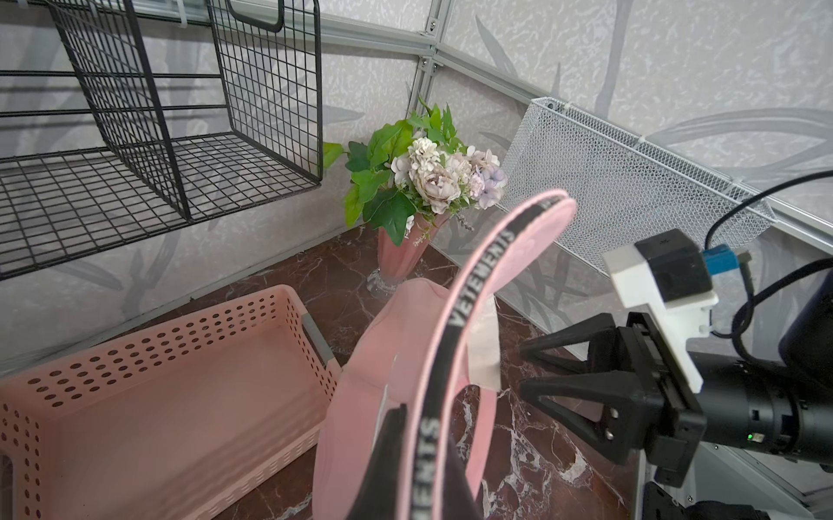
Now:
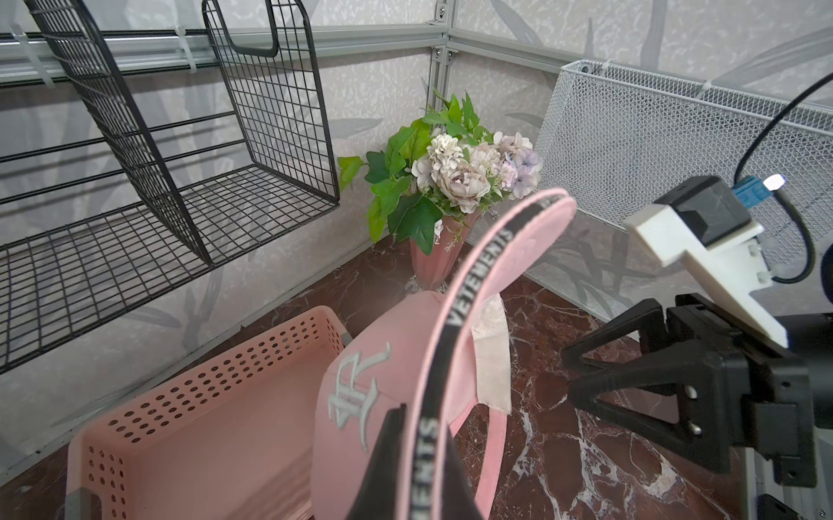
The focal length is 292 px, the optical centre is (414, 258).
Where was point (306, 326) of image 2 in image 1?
[265, 303]
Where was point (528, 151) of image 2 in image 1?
[496, 167]
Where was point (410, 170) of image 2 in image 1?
[390, 166]
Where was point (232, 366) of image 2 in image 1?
[181, 335]
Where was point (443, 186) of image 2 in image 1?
[419, 185]
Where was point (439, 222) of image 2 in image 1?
[411, 218]
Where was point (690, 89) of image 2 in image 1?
[629, 139]
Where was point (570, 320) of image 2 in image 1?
[514, 326]
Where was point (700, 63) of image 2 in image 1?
[638, 120]
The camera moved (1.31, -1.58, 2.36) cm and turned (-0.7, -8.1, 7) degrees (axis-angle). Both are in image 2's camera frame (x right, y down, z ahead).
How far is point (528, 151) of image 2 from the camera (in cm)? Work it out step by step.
Same point in image 1: (496, 167)
Lens distortion: small
Corrected for the turn = (496, 167) rotated by (0.7, 8.1, -7) degrees = (530, 146)
Parallax in y = 146 - 151 = -5 px, too small to triangulate
Depth: about 40.6 cm
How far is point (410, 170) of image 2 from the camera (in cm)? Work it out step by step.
Same point in image 1: (390, 166)
Lens distortion: small
Corrected for the turn = (390, 166) rotated by (0.7, 8.1, -7) degrees = (420, 164)
Parallax in x = 420 - 410 = 10 px
Pixels from centre = 420 - 414 = 6 px
Depth = (focal length * move right - pixels from centre * move ahead) / parallax = (292 * 1.31 - 6 * 2.36) / 10 = (382.52 - 14.16) / 10 = 368.36 / 10 = 36.8 cm
